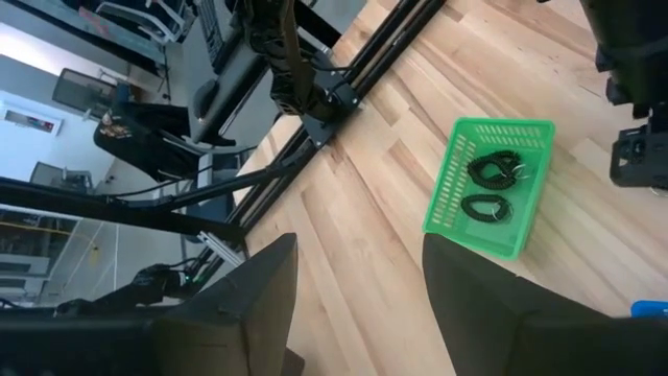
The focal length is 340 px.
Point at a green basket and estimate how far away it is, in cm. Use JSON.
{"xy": [483, 136], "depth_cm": 42.9}
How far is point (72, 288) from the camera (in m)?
5.13
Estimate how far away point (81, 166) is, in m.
5.11
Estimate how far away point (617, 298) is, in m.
0.32
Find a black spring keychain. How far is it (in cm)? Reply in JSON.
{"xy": [504, 158], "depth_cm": 41.9}
